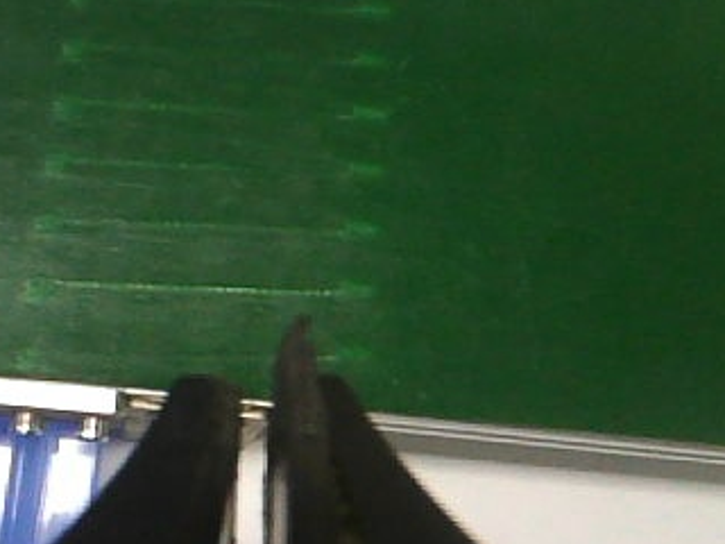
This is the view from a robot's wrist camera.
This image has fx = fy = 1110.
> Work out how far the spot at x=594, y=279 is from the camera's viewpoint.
27.5 centimeters
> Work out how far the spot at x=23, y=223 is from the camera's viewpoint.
25.2 centimeters
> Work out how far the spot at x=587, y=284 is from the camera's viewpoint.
27.4 centimeters
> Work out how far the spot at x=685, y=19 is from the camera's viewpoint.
29.7 centimeters
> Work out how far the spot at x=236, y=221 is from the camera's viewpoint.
26.2 centimeters
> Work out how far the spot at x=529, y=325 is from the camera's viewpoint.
26.9 centimeters
